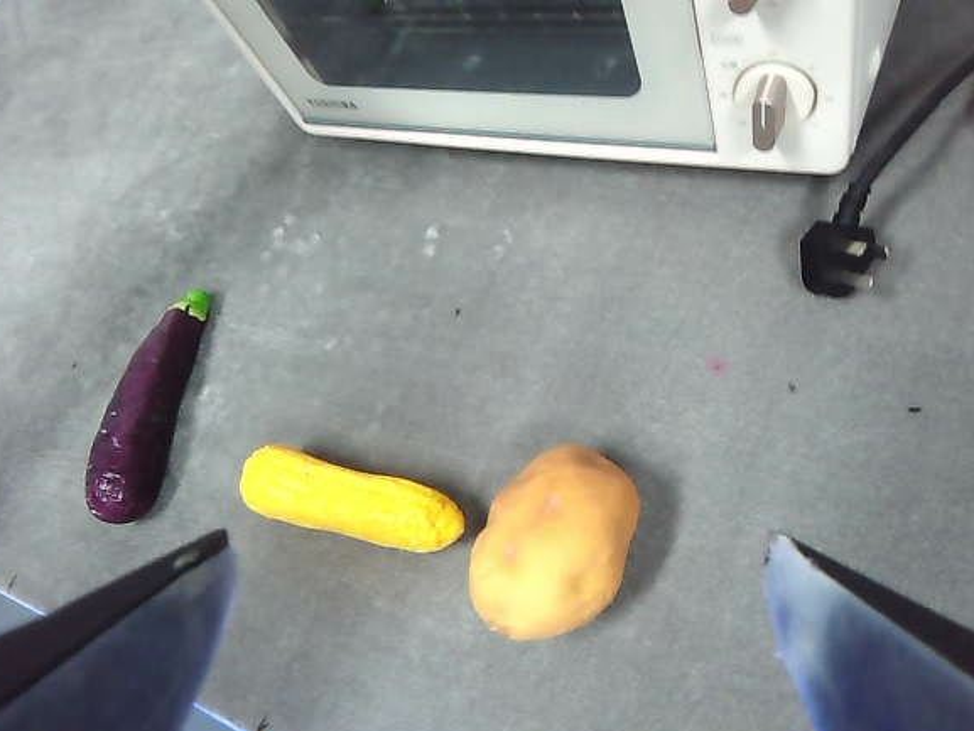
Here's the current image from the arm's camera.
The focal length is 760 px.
**If you rotated the image a half turn, which side of the potato would the yellow corn cob be on, left or right?**
right

**If a divider were set up midway between the purple eggplant and the yellow corn cob, which compartment would the yellow corn cob end up in, from the camera's view: right or left?**
right

**Is the claim 'the purple eggplant is not on the left side of the photo' correct?**
no

